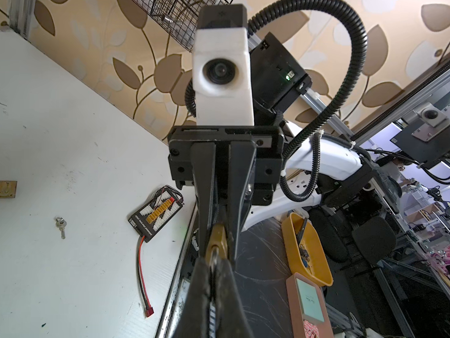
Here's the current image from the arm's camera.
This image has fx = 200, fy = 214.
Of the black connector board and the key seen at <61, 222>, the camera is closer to the key.
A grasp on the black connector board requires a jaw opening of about 67 mm.
